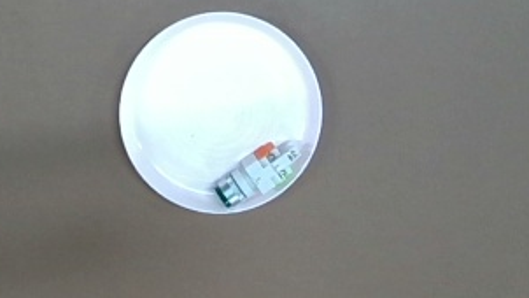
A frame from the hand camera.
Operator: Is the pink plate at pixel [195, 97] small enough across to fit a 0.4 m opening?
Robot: yes
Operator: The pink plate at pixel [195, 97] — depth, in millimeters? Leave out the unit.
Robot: 630
